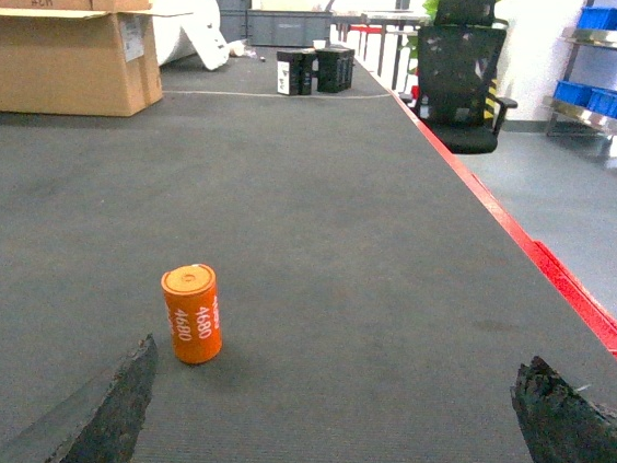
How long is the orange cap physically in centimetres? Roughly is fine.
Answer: 9
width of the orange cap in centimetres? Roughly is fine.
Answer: 4
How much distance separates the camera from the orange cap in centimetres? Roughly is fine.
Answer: 37
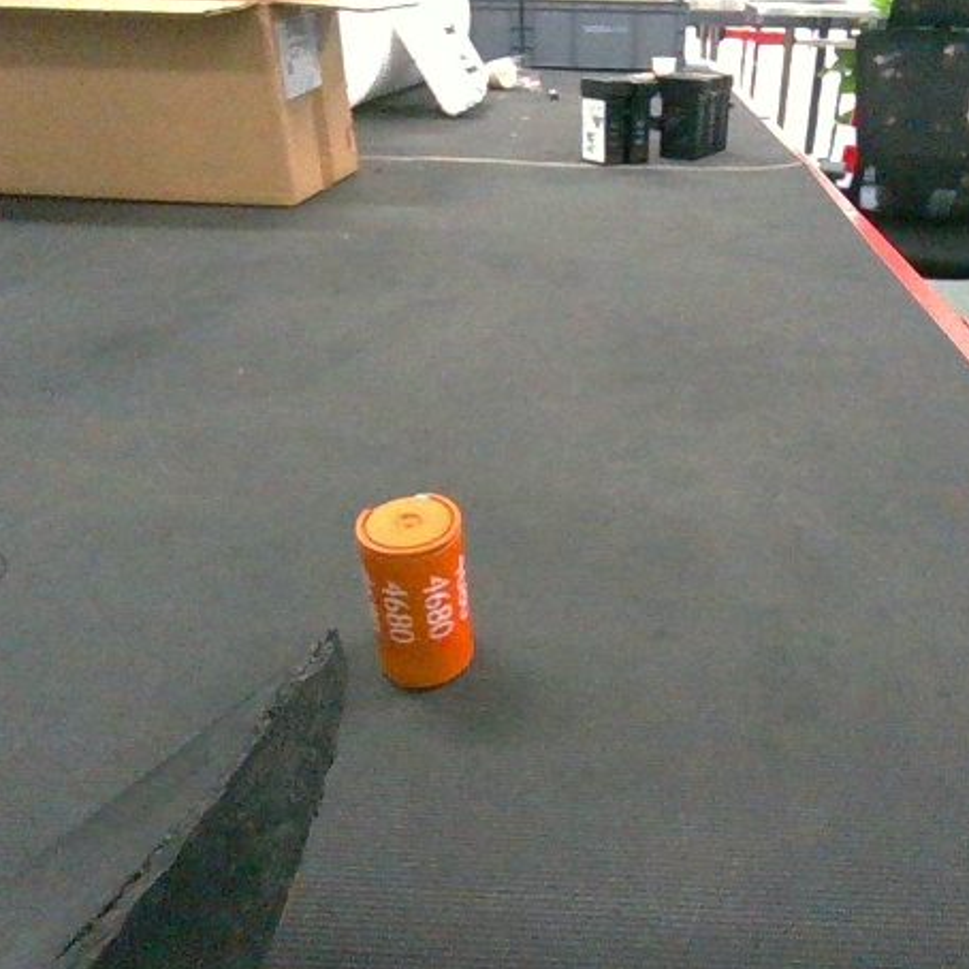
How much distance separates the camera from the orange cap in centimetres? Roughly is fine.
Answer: 37
